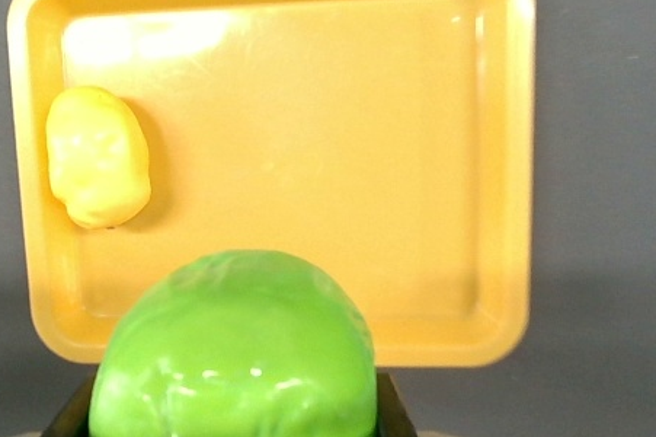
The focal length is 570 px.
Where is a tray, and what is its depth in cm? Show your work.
Position in the image: (329, 102)
Edges: (18, 163), (530, 152)
Size in the image = √((530 − 18)² + (163 − 152)²) = 512 px
Actual size ≈ 32.5 cm
Depth = focal length × actual size ÷ size in the image = 570 × 32.5 ÷ 512 = 36.2 cm
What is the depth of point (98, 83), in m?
0.39
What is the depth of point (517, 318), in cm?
36.0
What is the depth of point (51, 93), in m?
0.38
